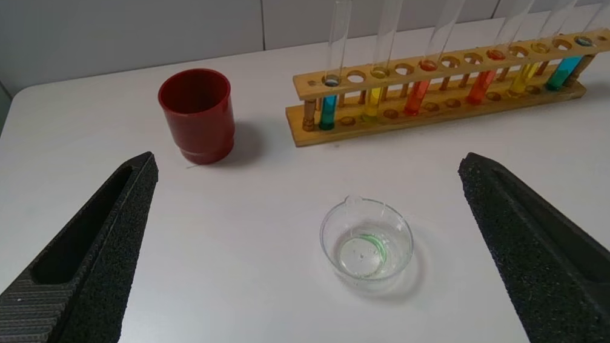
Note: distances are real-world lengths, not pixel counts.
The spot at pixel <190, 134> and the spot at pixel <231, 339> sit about 8.8 inches from each other.
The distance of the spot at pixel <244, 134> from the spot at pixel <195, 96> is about 3.1 inches.
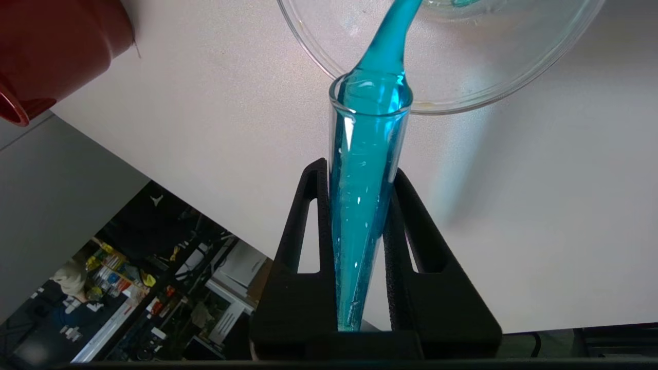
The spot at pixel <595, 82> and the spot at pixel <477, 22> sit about 1.8 inches from each other.
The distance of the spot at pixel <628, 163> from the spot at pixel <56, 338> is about 158.0 inches.
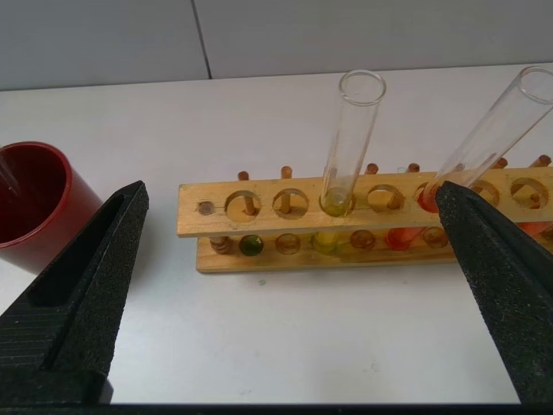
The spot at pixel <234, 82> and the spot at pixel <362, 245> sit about 9.1 inches from each other.
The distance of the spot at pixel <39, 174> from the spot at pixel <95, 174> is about 3.0 inches.
